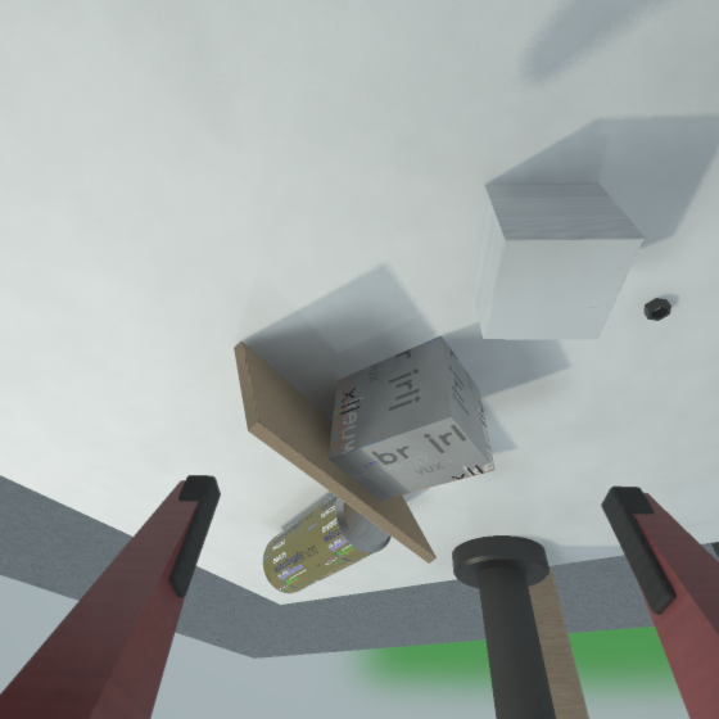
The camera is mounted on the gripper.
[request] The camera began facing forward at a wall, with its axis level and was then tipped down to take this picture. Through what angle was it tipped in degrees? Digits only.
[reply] 45
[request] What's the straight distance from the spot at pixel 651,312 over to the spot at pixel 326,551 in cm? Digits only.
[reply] 26.1
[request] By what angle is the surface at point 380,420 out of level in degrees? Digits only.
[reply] 90
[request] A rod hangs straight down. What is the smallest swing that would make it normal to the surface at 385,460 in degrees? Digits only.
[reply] 0
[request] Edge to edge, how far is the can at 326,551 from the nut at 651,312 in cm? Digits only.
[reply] 22.1
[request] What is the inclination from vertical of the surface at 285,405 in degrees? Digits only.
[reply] 27
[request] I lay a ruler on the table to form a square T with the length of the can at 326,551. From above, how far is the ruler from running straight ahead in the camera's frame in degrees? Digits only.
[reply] 56
